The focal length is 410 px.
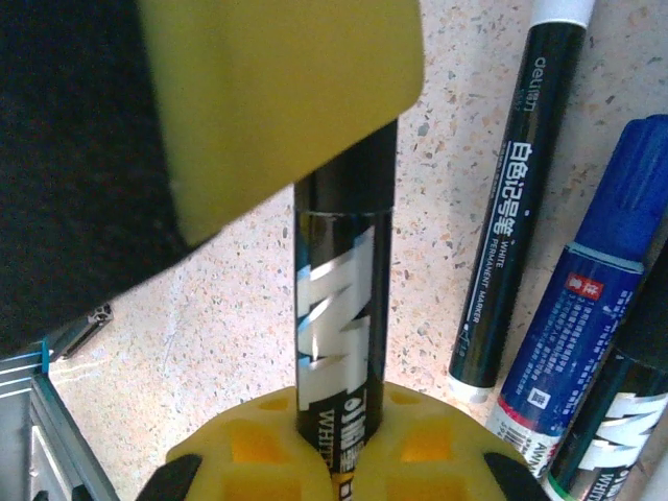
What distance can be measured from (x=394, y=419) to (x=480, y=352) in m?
0.063

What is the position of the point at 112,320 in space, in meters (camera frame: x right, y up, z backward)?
(-0.200, -0.059, -0.364)

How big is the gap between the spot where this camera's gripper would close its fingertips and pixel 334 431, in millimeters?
27

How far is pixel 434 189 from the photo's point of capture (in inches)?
5.85

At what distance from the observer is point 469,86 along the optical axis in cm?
13.8

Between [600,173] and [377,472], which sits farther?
[600,173]

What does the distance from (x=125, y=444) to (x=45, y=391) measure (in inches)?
10.51

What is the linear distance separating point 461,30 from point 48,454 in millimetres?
663

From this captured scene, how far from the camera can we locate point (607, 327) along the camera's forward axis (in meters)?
0.103

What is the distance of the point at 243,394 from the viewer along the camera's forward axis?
0.772 ft

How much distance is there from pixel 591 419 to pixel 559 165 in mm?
72

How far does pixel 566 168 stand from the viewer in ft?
0.394

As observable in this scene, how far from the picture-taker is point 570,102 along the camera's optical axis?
0.118 m

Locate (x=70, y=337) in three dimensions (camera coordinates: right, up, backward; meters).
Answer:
(-0.258, -0.081, -0.394)

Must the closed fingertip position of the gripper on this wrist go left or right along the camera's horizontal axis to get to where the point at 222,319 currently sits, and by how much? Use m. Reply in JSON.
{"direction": "left", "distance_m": 0.069}

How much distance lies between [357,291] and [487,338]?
0.264 ft

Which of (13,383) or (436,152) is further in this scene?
(13,383)

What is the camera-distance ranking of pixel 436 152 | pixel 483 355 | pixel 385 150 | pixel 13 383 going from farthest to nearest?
1. pixel 13 383
2. pixel 436 152
3. pixel 483 355
4. pixel 385 150

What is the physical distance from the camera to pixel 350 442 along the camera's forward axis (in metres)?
0.065

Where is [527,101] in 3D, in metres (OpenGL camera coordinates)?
(0.053, 0.042, -0.112)

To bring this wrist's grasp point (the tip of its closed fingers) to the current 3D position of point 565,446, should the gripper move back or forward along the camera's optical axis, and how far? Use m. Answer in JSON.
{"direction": "forward", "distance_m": 0.020}

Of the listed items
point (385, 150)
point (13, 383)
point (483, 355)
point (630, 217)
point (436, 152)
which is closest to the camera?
point (385, 150)

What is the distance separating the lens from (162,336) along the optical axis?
0.299 meters

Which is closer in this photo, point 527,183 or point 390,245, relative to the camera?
point 390,245

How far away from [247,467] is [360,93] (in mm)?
52

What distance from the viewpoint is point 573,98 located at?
118mm

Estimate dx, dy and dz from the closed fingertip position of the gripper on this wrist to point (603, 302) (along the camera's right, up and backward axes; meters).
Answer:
(0.065, 0.023, -0.008)
